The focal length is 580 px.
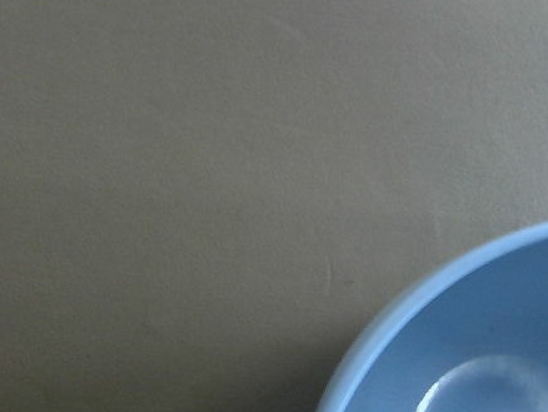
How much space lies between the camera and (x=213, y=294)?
16.4 cm

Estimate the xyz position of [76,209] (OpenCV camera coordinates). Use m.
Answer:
(-0.053, 0.001, 0.162)

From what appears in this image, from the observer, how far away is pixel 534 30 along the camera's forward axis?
0.176 metres

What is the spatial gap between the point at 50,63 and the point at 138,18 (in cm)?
2.7

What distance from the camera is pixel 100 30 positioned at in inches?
6.48

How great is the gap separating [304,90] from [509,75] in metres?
0.064

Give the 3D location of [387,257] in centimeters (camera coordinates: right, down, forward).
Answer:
(3.3, 1.5, 16.9)

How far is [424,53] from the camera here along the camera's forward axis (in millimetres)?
173

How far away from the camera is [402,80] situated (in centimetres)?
17.2

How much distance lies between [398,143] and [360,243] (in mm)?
32

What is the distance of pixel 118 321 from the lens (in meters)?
0.162

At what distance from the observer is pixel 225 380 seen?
164 millimetres

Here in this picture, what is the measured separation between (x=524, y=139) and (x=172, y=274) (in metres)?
0.113

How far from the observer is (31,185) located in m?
0.161

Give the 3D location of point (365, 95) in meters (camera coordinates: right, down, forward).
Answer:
(0.027, -0.032, 0.171)

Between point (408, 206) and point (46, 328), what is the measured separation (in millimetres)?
107

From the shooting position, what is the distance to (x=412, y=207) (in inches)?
6.71

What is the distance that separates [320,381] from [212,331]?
3.5 cm
